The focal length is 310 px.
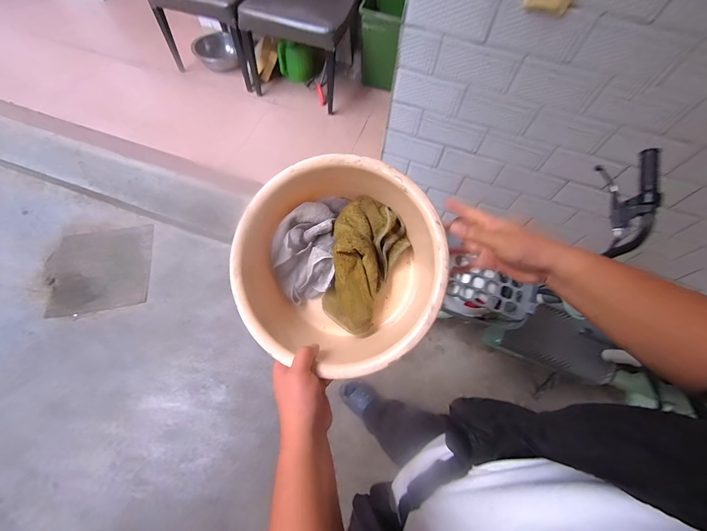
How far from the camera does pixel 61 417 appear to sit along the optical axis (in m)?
1.399

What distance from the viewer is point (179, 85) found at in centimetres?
215.5

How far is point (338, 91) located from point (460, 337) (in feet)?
6.286

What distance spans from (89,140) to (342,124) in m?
1.609

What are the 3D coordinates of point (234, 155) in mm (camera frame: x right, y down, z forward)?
(-745, -686, 1925)

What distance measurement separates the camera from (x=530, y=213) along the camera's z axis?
3.916 feet

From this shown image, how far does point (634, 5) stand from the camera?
0.644 m

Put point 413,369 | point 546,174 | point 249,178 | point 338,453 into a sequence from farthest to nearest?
point 249,178, point 413,369, point 338,453, point 546,174

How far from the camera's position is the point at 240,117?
1.992 m

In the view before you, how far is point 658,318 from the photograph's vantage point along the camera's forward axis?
0.339m

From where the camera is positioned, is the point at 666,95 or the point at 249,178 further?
the point at 249,178

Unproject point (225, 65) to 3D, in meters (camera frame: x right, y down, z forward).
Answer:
(-0.901, -1.410, 2.177)

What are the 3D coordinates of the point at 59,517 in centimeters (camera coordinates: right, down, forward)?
(-116.4, 99.7, 122.2)

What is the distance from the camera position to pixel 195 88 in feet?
7.034

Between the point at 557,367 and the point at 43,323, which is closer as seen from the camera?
the point at 557,367

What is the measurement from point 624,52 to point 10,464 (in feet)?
8.446

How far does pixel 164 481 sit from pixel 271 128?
74.63 inches

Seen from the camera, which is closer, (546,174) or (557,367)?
(546,174)

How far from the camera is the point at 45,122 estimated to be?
1.957 m

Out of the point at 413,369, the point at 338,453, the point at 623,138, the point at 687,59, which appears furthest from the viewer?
the point at 413,369

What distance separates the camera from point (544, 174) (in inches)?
41.15

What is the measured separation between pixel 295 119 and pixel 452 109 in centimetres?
125.7

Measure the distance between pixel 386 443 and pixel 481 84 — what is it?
45.68 inches
